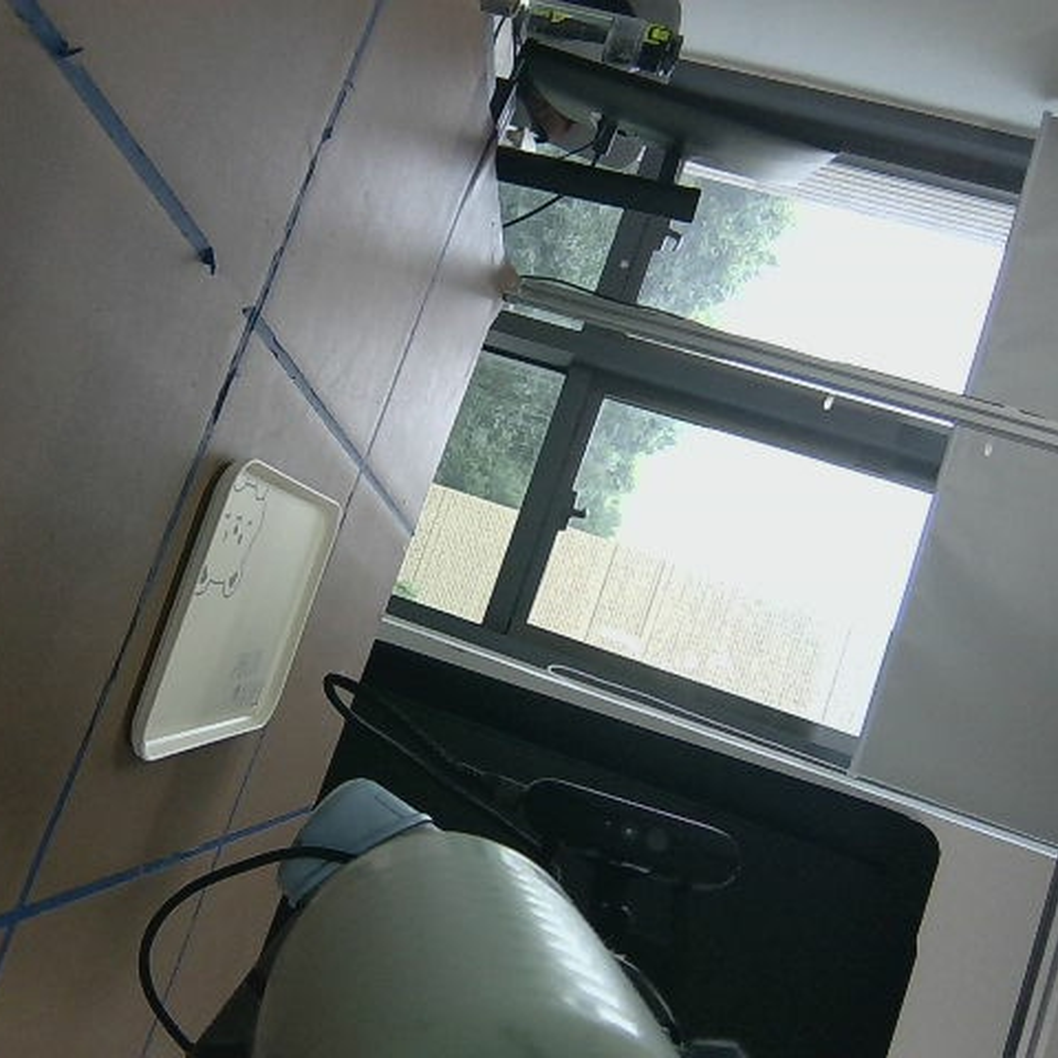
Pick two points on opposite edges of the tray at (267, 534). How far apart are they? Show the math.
True size: about 22.3 cm
Edge pixels: (191, 748), (287, 478)
Size in the image = sqrt((287 - 191)^2 + (748 - 478)^2) = 287 px
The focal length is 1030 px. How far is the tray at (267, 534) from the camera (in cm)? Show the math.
Depth = focal length * true size / size in the image = 1030 * 22.3 / 287 = 80.0 cm
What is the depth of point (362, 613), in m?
1.275
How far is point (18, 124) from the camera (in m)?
0.392
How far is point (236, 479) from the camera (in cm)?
71.3
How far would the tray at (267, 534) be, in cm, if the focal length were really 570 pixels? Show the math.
Depth = focal length * true size / size in the image = 570 * 22.3 / 287 = 44.3 cm
